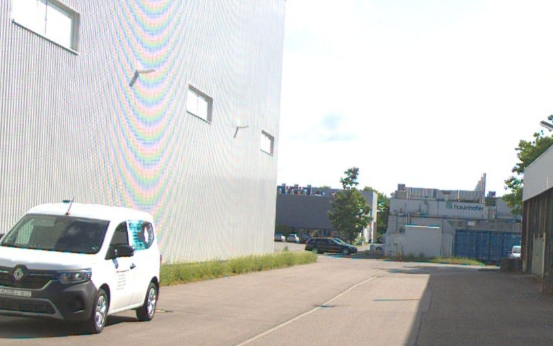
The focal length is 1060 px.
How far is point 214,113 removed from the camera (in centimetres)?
4507

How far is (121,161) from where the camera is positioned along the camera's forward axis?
32.7 meters

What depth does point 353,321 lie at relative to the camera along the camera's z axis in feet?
66.8

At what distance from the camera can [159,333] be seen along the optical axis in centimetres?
1655

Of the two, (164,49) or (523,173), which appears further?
(523,173)

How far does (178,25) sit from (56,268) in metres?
24.4

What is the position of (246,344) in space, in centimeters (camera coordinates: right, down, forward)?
(-44, 241, 1577)

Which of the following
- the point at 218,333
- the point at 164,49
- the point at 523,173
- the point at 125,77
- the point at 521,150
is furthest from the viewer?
the point at 521,150

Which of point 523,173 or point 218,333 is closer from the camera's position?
point 218,333

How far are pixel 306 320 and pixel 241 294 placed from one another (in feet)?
23.9

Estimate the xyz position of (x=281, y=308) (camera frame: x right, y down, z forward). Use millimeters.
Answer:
(118, 2907, 24070)

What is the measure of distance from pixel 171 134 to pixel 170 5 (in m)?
4.24

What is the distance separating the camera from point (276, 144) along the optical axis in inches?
2416

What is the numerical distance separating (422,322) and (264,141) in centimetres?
3886

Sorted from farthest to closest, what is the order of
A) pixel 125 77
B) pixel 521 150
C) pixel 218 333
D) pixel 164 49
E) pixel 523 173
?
pixel 521 150 > pixel 523 173 > pixel 164 49 > pixel 125 77 > pixel 218 333

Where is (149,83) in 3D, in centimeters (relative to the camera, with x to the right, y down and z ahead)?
(-405, -273, 3538)

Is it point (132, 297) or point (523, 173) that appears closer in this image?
point (132, 297)

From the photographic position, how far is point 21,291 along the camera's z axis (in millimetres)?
15050

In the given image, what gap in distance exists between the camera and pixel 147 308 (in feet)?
59.8

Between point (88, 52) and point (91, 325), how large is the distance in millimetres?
15181

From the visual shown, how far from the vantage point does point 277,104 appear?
6134cm

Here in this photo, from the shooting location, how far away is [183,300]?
2426 cm

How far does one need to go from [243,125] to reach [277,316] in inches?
1209
